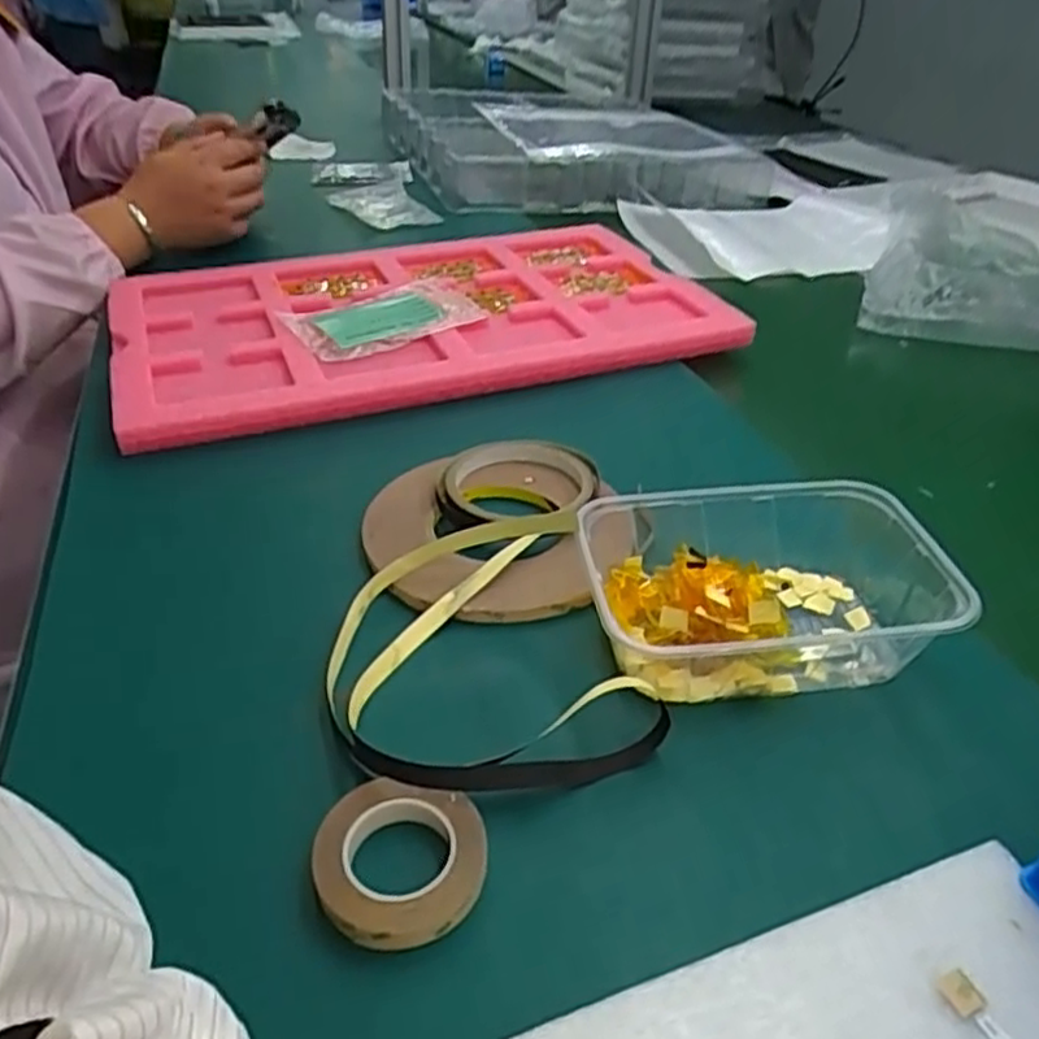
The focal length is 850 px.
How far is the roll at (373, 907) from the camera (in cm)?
30.9
